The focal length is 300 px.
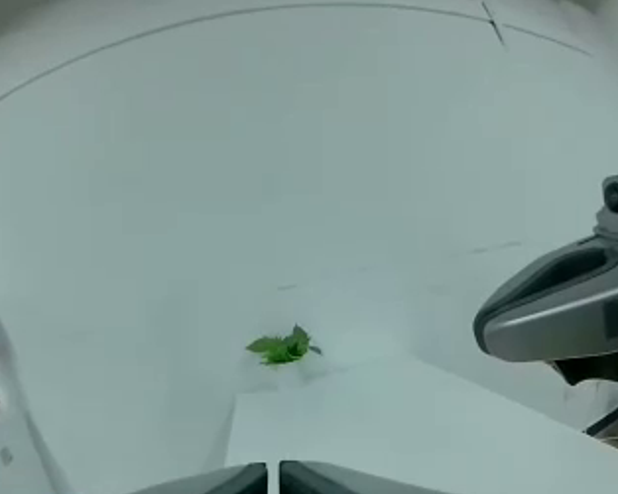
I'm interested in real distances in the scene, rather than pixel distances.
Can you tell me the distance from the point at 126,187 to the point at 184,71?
0.476 metres

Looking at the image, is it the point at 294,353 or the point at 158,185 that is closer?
the point at 294,353

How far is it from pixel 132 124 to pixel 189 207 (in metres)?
0.383

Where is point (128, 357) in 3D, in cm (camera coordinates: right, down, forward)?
(-59.1, 34.1, 81.4)

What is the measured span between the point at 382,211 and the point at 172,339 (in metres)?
0.819

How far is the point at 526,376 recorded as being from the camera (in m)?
1.063

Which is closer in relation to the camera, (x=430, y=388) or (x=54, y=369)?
(x=430, y=388)

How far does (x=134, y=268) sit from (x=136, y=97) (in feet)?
2.054

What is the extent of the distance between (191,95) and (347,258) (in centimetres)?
78.0

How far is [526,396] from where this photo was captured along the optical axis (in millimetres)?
1053

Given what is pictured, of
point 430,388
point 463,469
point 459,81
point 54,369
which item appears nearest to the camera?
point 463,469

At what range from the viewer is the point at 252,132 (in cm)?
100.0

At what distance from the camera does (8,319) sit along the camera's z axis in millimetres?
741

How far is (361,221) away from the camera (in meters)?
1.014

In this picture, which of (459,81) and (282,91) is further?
(459,81)

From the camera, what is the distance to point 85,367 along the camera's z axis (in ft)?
2.551

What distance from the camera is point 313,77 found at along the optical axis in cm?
107.4

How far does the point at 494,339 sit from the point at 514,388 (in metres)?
1.298

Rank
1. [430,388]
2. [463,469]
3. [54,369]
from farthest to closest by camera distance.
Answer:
1. [54,369]
2. [430,388]
3. [463,469]

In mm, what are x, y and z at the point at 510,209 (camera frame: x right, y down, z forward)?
(814, -183, 1145)

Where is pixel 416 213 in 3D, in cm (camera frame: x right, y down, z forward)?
(37.4, -12.5, 105.6)

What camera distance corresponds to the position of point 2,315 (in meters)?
0.738

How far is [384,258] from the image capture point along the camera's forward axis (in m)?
1.009
